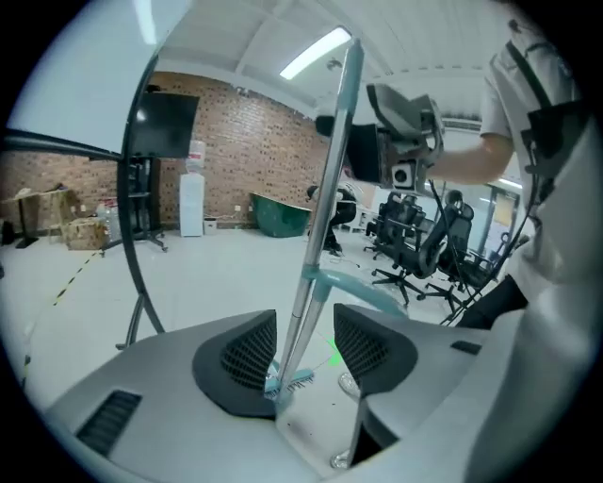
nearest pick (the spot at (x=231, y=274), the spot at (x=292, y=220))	spot at (x=231, y=274)
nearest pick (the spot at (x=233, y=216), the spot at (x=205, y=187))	spot at (x=205, y=187)
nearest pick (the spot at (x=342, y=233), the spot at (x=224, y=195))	spot at (x=224, y=195)
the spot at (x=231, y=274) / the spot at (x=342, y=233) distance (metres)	3.0
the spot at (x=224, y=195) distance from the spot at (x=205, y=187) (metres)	0.3
